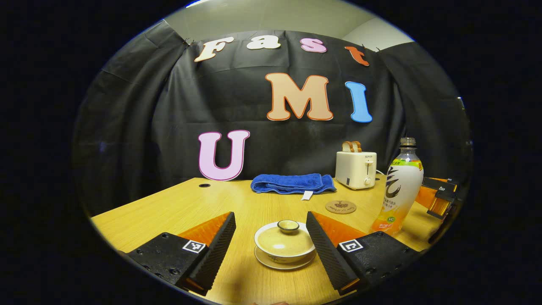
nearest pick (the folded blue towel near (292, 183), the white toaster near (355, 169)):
The white toaster.
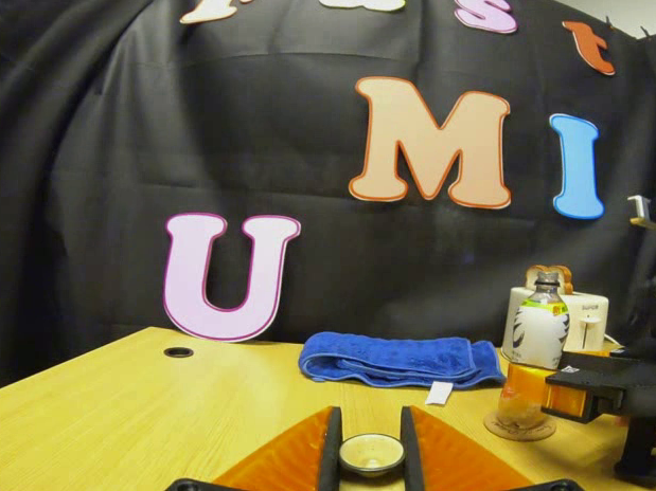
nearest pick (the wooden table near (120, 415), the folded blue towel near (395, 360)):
The wooden table.
